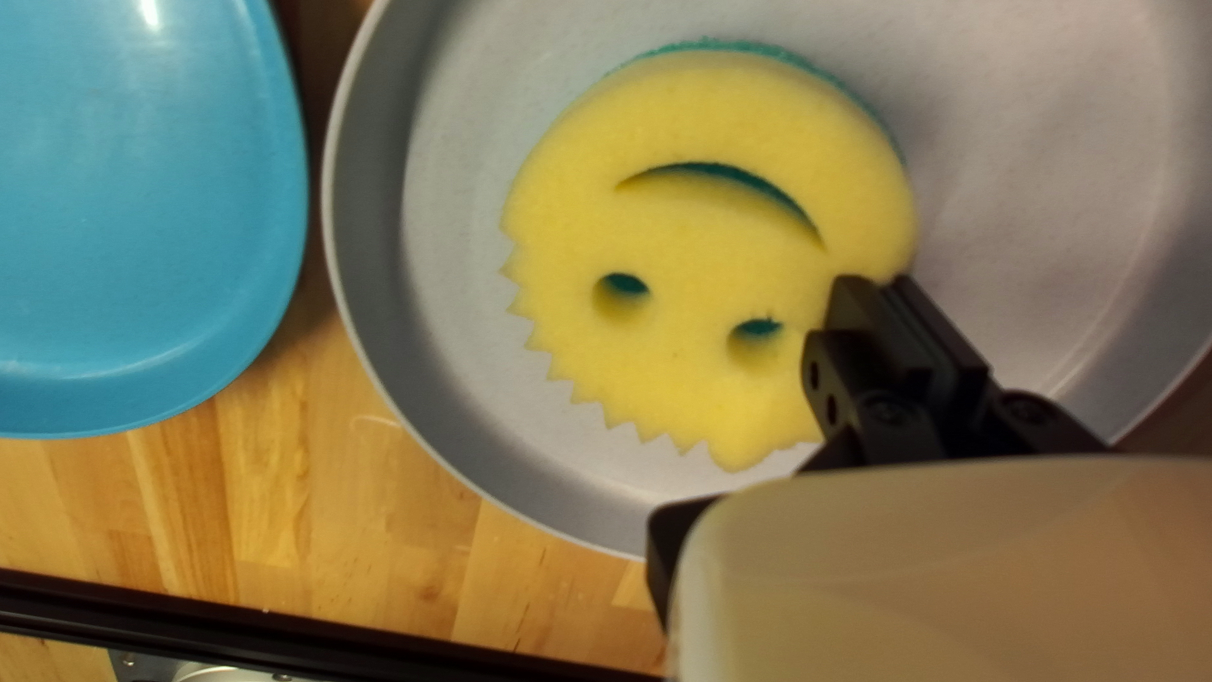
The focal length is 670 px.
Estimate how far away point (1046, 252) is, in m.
0.201
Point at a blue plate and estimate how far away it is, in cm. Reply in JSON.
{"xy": [139, 228], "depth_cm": 20.6}
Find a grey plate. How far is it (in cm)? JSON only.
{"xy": [1010, 163], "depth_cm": 18.5}
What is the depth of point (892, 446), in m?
0.103
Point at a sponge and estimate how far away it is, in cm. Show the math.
Position in the image: (682, 241)
Edges: (608, 427), (789, 64)
Span in pixels = √((789 − 608)² + (427 − 64)²) = 406 px
Real span ≈ 10.2 cm
Depth = focal length × real span ÷ span in pixels = 670 × 10.2 ÷ 406 = 16.8 cm
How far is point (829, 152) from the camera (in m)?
0.137
